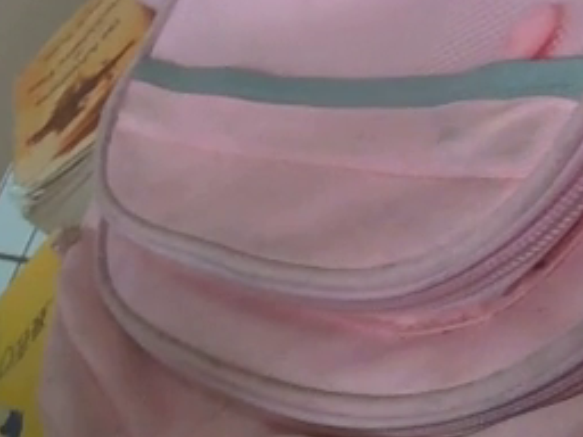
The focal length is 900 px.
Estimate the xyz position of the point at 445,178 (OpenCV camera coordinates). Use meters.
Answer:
(0.032, -0.008, 0.185)

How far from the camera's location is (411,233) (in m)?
0.184

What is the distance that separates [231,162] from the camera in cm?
25.1

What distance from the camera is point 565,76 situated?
17.4cm

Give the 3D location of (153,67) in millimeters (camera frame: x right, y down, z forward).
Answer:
(-46, -51, 316)

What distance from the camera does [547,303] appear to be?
16.4cm

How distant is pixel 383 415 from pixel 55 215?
1.105 feet

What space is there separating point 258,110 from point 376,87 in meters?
0.043

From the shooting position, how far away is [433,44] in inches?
8.43

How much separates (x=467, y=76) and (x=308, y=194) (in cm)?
4.8

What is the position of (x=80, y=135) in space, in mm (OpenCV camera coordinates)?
(-109, -43, 491)

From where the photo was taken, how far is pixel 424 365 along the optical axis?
17.9 centimetres

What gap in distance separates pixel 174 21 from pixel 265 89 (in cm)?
8.1

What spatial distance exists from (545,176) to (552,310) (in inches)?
1.00

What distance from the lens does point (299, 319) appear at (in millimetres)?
215

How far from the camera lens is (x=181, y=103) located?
0.942 feet

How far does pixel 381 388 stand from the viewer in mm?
183

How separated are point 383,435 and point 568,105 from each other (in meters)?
0.076
